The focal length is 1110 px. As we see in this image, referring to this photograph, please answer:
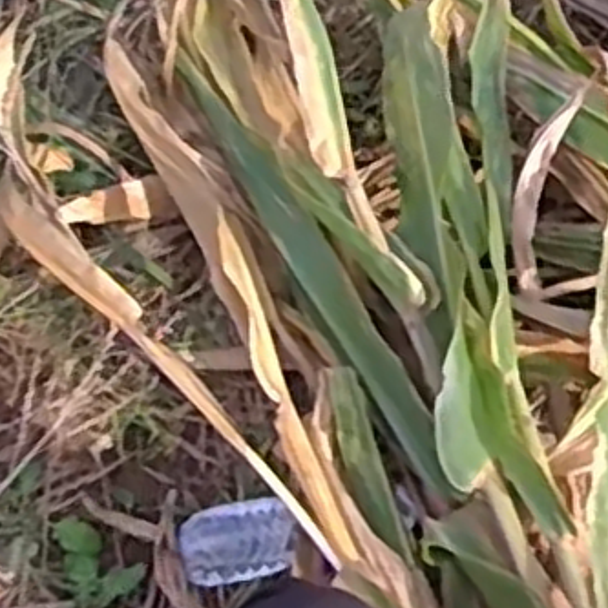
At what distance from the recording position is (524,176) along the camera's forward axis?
1.013 m

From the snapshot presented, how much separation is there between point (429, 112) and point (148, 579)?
1.565ft

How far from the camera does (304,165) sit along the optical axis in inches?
40.49

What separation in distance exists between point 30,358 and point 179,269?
0.172m

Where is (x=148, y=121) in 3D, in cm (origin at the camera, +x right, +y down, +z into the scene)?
(-14.4, -17.1, 103.0)

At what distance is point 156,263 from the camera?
1145 millimetres

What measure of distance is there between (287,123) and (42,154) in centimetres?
25.6

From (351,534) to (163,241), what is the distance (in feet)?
1.378

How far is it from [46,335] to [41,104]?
25.6cm

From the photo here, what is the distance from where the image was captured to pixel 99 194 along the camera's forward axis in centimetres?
113.6

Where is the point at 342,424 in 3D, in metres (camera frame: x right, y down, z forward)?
(0.032, 0.098, 0.926)

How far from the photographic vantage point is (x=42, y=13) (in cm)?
130.6

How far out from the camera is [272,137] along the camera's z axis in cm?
105.0

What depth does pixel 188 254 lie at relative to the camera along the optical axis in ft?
3.769

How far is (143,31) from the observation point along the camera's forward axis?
1.139 m

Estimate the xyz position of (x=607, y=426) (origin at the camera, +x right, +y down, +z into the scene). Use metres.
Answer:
(0.228, 0.091, 0.841)

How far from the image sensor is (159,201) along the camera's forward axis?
1.148m
